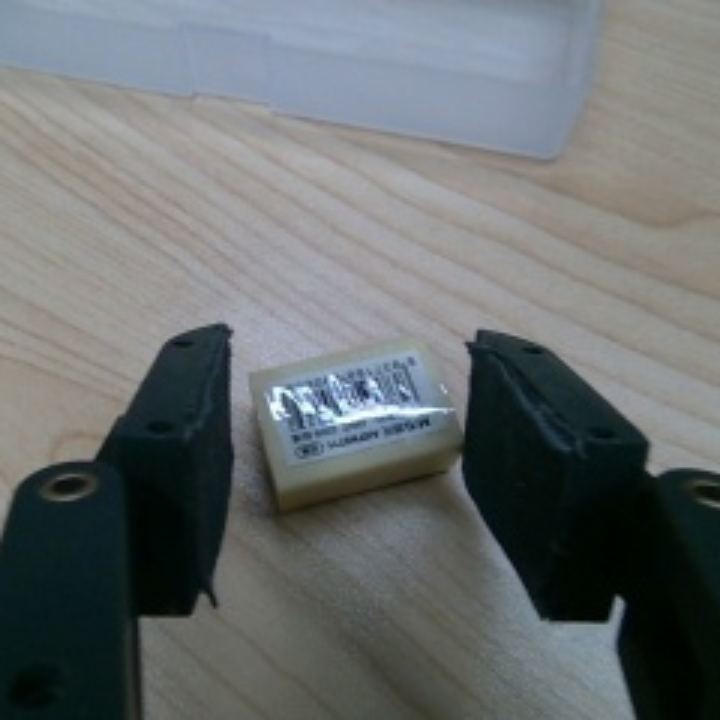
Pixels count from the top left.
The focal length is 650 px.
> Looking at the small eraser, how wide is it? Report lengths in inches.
1.2 inches
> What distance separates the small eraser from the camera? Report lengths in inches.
4.3 inches
